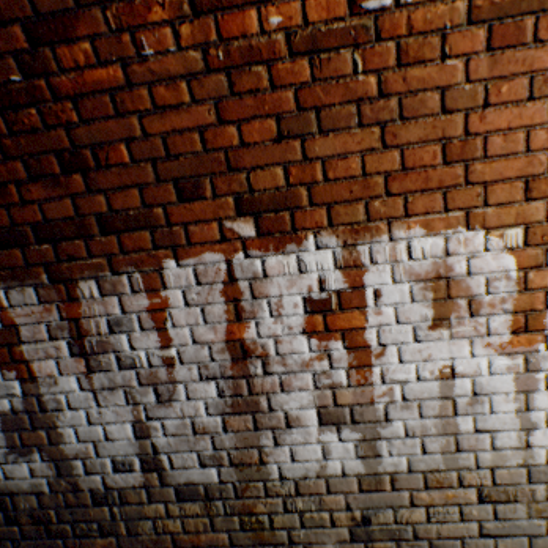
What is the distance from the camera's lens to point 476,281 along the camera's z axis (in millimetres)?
2131

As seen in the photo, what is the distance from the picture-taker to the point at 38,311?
2.43m

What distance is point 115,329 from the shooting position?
2.40m

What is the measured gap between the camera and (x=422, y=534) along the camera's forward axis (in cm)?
235

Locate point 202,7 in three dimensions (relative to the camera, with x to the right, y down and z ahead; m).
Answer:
(-0.25, -0.92, 1.88)

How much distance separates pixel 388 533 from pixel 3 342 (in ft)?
6.98

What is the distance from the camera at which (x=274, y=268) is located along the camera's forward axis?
2.24 m

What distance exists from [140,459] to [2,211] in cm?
134

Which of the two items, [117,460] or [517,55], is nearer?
[517,55]

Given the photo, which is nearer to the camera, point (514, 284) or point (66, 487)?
point (514, 284)

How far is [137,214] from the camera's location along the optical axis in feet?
7.38

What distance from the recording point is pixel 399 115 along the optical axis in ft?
6.56

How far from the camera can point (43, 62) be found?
6.62 feet

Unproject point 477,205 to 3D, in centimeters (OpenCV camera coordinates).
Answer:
(83, -27, 207)

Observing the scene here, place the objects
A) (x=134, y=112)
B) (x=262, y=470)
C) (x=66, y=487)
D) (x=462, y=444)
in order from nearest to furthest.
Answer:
(x=134, y=112), (x=462, y=444), (x=262, y=470), (x=66, y=487)

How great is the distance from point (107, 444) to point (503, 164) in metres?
2.24

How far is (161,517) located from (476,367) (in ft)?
5.77

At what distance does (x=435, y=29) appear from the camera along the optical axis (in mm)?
1857

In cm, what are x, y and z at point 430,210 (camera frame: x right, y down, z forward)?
(64, -25, 209)

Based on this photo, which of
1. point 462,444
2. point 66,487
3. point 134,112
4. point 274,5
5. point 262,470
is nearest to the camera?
point 274,5

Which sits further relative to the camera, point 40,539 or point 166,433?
point 40,539

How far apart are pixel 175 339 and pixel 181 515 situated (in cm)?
96

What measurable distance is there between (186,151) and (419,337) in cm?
127
